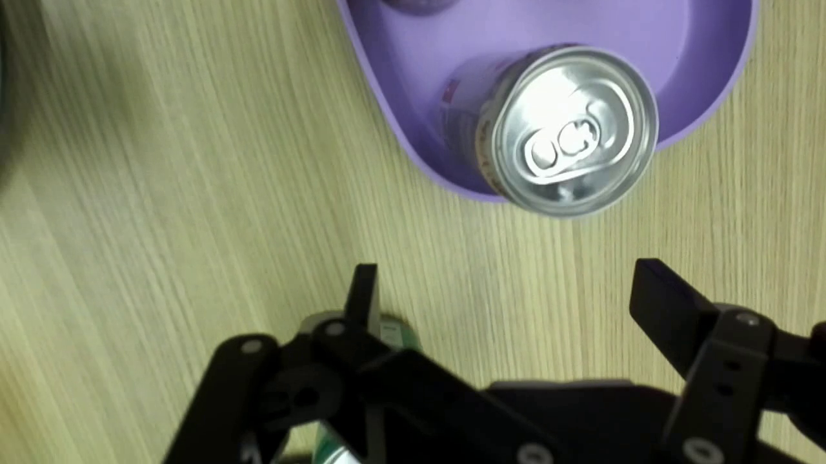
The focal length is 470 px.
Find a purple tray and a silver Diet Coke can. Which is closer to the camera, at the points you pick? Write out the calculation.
Purple tray: at (684, 39), depth ≈ 25.2 cm
Silver Diet Coke can: at (549, 120), depth ≈ 14.6 cm
Depths: 14.6 < 25.2
Answer: silver Diet Coke can
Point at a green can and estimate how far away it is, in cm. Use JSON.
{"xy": [397, 327], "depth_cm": 27.1}
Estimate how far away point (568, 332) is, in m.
0.30
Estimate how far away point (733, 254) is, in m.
0.29
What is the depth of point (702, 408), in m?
0.08
